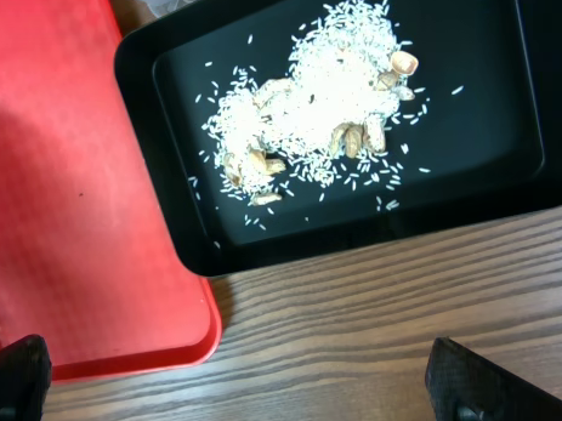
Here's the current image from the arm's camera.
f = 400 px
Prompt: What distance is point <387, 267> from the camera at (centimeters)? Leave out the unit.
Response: 31.3

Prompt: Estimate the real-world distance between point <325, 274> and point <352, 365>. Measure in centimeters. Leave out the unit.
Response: 8.4

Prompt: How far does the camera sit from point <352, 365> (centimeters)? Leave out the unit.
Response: 33.9

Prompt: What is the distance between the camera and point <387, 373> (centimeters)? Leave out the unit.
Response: 33.4

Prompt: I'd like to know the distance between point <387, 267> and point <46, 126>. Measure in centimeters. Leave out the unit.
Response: 31.7

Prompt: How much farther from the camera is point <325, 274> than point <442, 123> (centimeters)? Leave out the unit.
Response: 4.5

